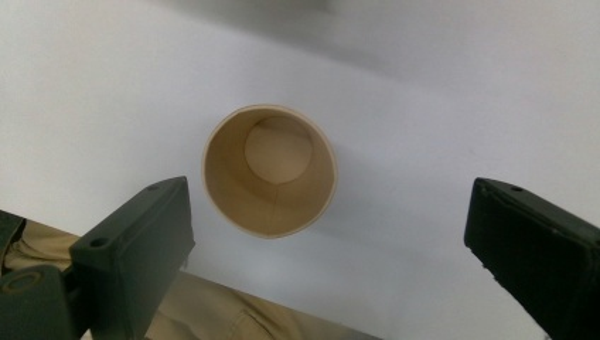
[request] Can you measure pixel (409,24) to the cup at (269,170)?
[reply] 151mm
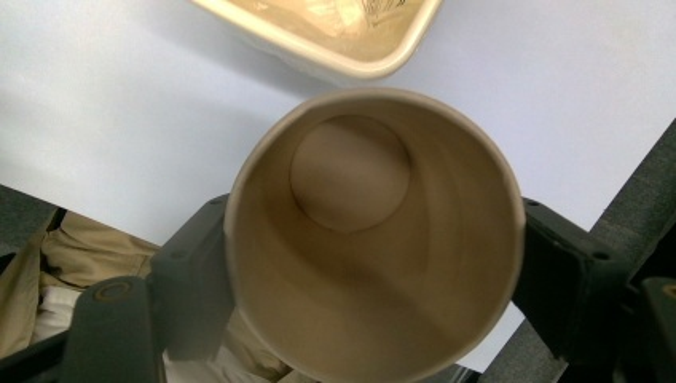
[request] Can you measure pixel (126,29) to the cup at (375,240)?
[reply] 310mm
